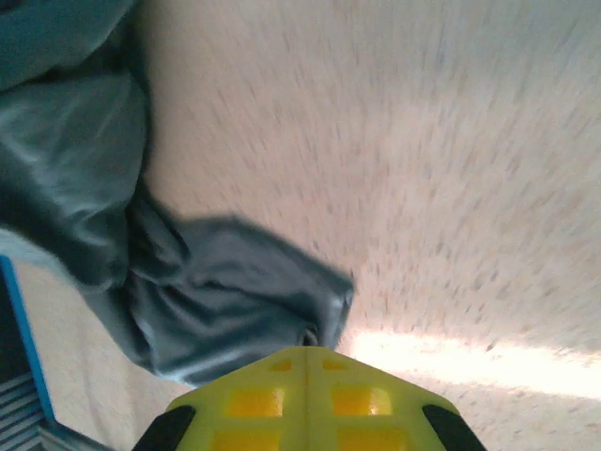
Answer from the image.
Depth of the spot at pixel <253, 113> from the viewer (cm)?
24.6 cm
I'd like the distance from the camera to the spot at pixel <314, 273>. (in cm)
23.8 cm
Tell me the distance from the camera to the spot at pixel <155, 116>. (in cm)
30.0 cm
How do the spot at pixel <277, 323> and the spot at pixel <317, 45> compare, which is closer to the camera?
the spot at pixel <317, 45>
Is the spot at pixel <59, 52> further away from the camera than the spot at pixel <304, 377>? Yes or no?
yes
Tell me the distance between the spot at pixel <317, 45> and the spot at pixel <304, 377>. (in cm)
19.4 cm
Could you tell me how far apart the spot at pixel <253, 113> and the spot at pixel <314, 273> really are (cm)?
11.4 cm
